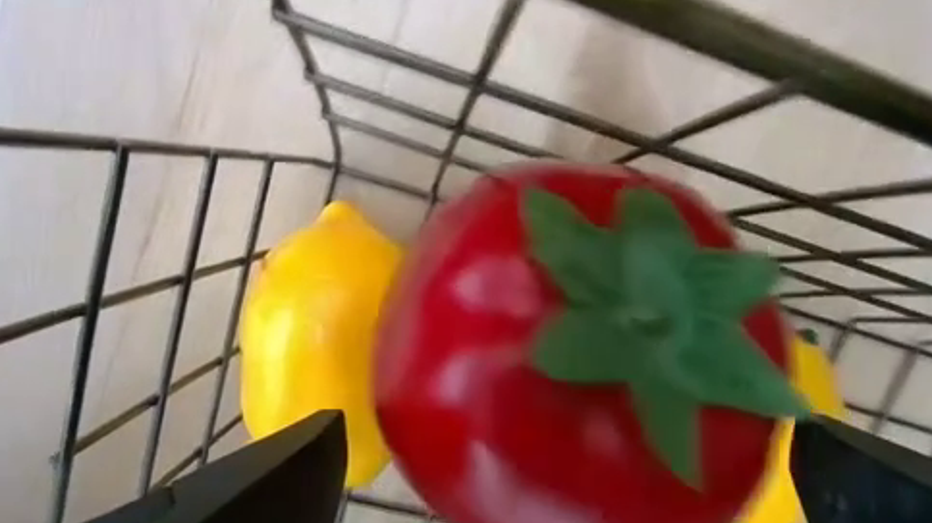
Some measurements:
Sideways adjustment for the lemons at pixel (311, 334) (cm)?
5.1 cm left.
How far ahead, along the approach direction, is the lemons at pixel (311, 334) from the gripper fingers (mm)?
36 mm.
